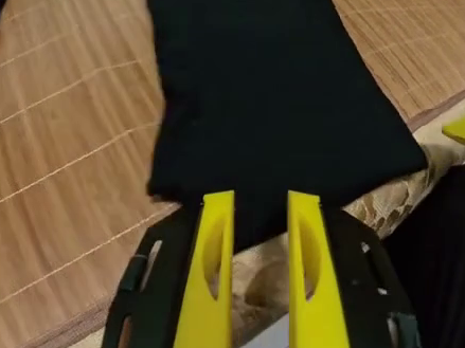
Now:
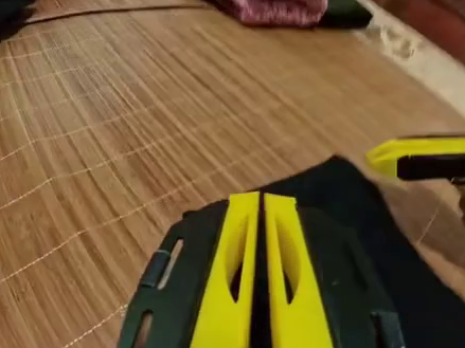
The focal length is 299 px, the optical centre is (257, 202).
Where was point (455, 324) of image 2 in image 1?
[375, 108]
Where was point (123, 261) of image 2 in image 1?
[86, 7]
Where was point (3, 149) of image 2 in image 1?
out of view
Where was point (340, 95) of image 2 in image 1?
out of view
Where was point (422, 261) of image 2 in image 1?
[349, 48]
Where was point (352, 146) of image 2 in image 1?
out of view
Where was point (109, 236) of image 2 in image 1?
out of view
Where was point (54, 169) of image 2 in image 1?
out of view
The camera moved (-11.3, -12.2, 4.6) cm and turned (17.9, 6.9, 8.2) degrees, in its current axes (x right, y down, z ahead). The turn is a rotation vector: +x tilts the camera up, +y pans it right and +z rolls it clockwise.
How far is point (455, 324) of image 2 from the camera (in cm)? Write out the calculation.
In image 1: (375, 108)
Lens distortion: too large to triangulate
Depth ≈ 22.1 cm
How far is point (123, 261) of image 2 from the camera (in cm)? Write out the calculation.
In image 1: (86, 7)
Lens distortion: too large to triangulate
Depth ≈ 18.8 cm
